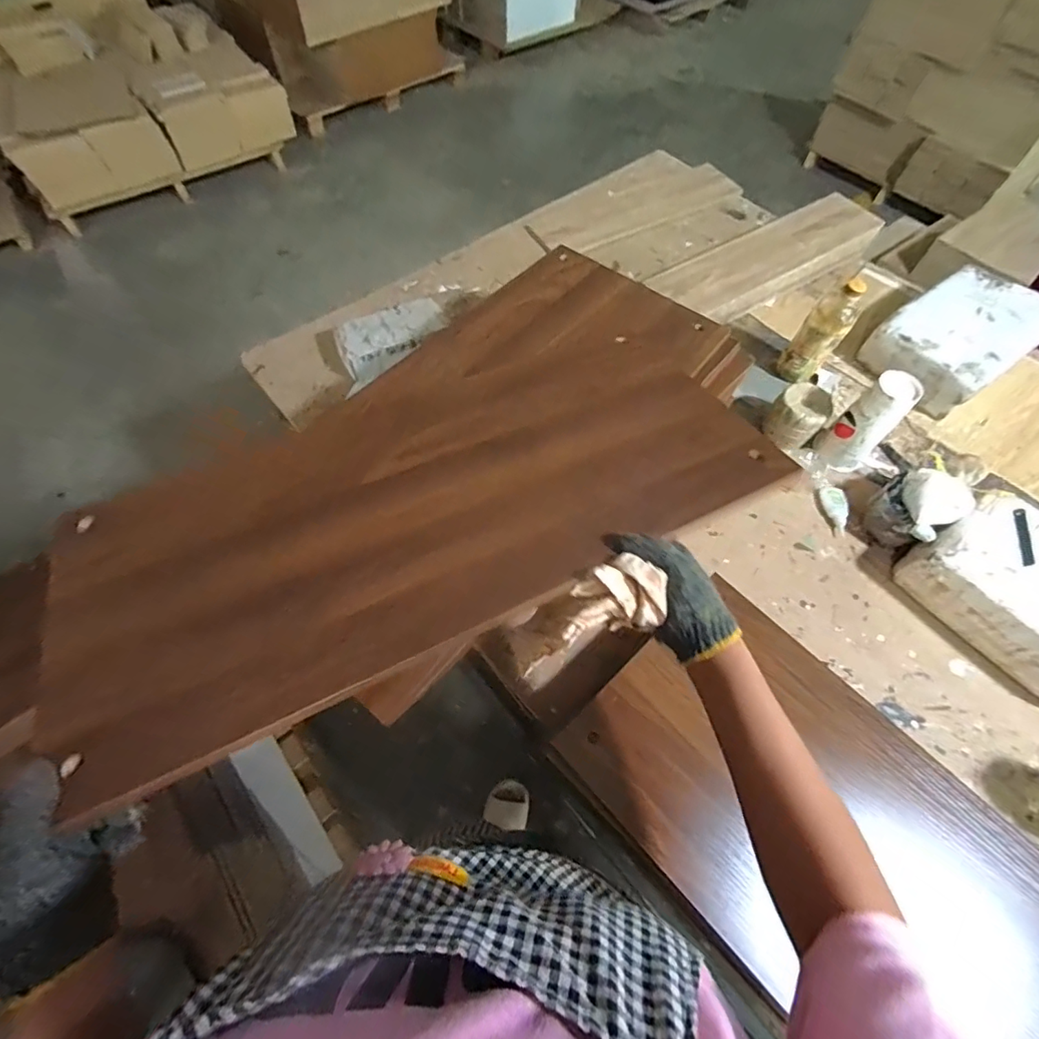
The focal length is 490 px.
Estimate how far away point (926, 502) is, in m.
0.713
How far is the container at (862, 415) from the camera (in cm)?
78.5
